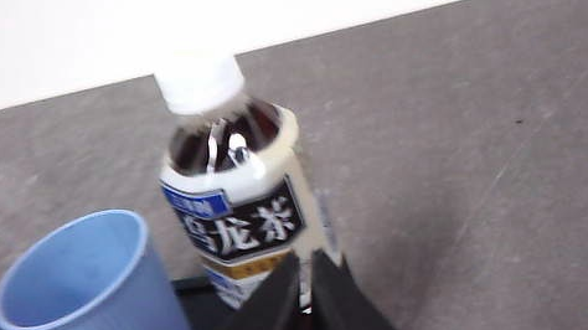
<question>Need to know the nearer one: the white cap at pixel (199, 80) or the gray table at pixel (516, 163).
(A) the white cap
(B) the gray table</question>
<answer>A</answer>
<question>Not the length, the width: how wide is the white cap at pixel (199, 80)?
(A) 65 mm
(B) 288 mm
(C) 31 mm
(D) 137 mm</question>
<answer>C</answer>
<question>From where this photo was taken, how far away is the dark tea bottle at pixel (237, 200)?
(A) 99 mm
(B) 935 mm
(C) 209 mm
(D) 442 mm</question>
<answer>C</answer>
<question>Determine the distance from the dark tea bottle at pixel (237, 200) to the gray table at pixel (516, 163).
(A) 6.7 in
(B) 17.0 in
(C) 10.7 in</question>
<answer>C</answer>
